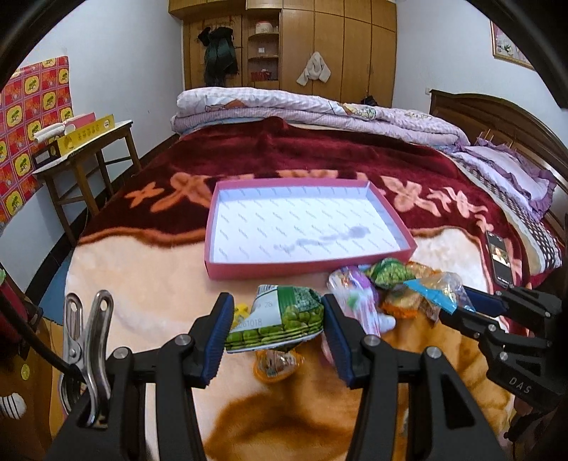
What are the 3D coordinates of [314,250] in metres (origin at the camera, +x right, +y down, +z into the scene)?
(0.053, 0.011, 0.285)

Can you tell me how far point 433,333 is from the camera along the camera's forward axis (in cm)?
19.7

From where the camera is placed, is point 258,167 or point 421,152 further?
point 421,152

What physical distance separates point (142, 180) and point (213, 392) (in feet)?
1.595

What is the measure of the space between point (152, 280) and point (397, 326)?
0.305m

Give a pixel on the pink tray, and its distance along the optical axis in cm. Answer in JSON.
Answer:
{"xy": [305, 270], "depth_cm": 24.8}

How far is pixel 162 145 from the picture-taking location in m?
2.177

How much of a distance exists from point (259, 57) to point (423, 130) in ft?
8.094

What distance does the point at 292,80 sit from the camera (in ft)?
7.181

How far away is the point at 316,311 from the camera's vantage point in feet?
0.335

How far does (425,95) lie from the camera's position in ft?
5.174

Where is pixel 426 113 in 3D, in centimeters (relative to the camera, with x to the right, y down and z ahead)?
(171.4, -145.7, 167.5)

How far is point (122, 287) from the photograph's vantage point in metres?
0.238

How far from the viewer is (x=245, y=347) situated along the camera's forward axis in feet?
0.313

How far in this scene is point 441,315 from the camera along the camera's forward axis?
0.408 ft

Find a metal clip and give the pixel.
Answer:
[87,340]

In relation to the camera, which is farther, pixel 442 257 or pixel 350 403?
pixel 442 257

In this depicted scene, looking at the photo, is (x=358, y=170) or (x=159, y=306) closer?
(x=159, y=306)

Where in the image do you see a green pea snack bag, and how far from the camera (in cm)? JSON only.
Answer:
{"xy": [280, 321], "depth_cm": 9.8}

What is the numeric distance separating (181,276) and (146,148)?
2.311 metres
